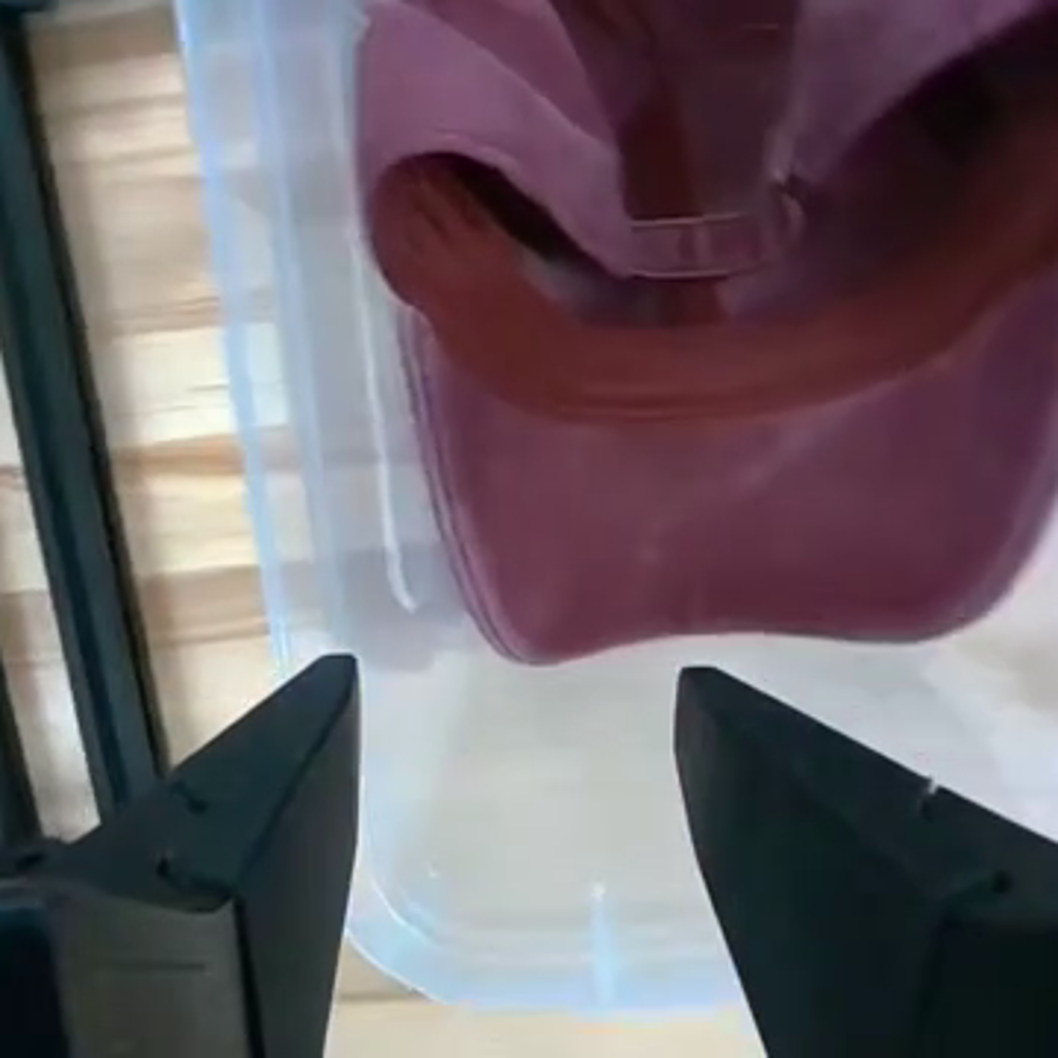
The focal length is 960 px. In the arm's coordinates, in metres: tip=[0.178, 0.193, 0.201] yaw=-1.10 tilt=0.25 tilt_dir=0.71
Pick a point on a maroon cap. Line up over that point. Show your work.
Maroon cap: at (759, 354)
Where the gripper would land: (518, 554)
Offset right in the image ≈ 0.065 m
Offset up in the image ≈ 0.053 m
Image right, in the arm's axes = (cos(yaw), sin(yaw)) = (cos(-1.10), sin(-1.10)) = (0.454, -0.891)
Image up, in the arm's axes = (-sin(yaw), cos(yaw)) = (0.891, 0.454)
Move = offset right × image right + offset up × image up = 0.065 × (0.454, -0.891) + 0.053 × (0.891, 0.454) = (0.077, -0.034) m
Target = tip + move = (0.178, 0.193) + (0.077, -0.034) = (0.255, 0.159) m
Length of the move = √(0.077² + (-0.034)²) = 0.084 m
Already lined up (within 0.02 m)? 0.084 ≥ 0.02, so no
